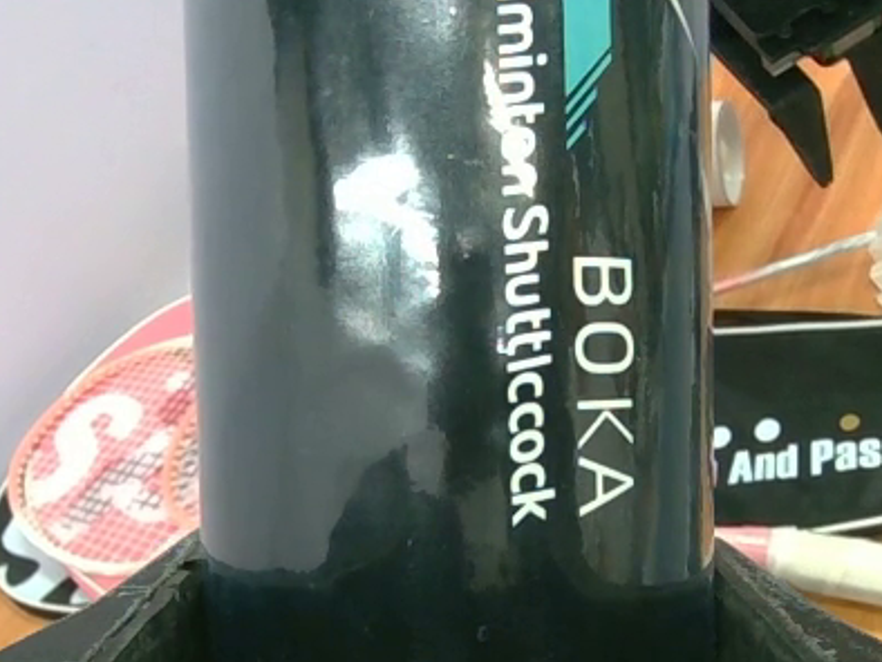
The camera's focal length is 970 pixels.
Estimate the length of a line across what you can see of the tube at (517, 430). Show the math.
True size ≈ 5.8 cm
Opposite edges: (202, 434), (708, 428)
Apparent size = √((708 − 202)² + (434 − 428)²) = 506 px
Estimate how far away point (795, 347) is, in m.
0.496
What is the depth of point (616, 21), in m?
0.099
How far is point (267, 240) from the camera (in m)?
0.102
